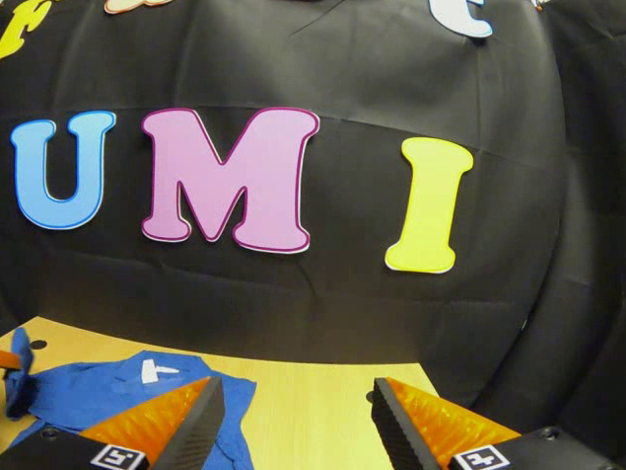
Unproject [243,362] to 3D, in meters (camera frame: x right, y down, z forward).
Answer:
(-0.163, 0.341, 0.675)

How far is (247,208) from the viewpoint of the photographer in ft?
2.01

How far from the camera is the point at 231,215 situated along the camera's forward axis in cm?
61.6

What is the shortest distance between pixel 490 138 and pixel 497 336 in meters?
0.57

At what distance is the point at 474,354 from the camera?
0.72 m

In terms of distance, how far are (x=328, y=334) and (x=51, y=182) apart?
2.642 feet

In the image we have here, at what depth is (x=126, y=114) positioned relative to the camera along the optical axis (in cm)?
56.7

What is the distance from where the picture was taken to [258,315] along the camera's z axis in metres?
0.67

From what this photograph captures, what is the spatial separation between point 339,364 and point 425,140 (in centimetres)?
61.6

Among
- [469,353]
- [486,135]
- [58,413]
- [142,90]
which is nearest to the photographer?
[58,413]

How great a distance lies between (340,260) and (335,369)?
30.3 cm

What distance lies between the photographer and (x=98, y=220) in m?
0.61

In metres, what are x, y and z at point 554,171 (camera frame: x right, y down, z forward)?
(0.659, -0.204, 0.657)

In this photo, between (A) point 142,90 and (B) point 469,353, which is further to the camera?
(B) point 469,353

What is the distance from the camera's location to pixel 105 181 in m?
0.59

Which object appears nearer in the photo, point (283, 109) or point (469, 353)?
point (283, 109)

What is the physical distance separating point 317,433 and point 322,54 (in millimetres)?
847

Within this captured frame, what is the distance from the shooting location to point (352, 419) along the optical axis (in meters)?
0.50

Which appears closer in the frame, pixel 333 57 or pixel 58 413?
pixel 58 413

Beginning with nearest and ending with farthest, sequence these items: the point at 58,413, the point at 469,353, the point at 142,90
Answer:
the point at 58,413 → the point at 142,90 → the point at 469,353

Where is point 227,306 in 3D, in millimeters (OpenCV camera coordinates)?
(-189, 179, 663)

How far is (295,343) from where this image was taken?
0.69 metres

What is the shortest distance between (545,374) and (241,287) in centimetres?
80.9
